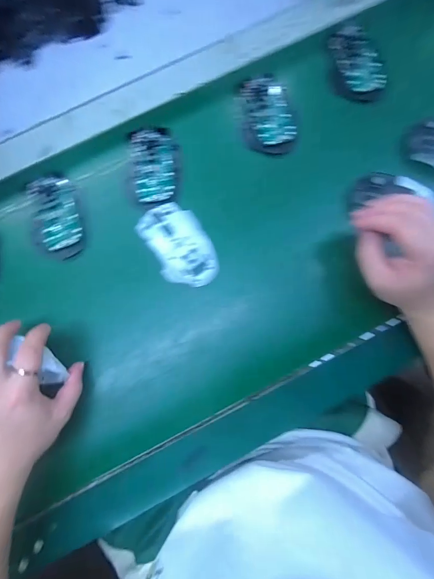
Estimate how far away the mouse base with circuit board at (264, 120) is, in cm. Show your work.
Endpoints: (261, 76), (277, 155)
Actual span ≈ 11.0 cm
Span in the image = √((277 − 261)² + (155 − 76)²) = 81 px
Focal length ≈ 310 px
Distance = focal length × actual span / span in the image = 310 × 11.0 / 81 = 42.1 cm
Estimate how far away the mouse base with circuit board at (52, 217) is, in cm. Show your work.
Endpoints: (51, 175), (62, 259)
Actual span ≈ 11.1 cm
Span in the image = √((62 − 51)² + (259 − 175)²) = 85 px
Distance = focal length × actual span / span in the image = 310 × 11.1 / 85 = 40.5 cm
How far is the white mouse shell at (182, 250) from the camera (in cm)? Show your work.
Endpoints: (156, 206), (203, 286)
Actual span ≈ 11.4 cm
Span in the image = √((203 − 156)² + (286 − 206)²) = 93 px
Distance = focal length × actual span / span in the image = 310 × 11.4 / 93 = 38.0 cm
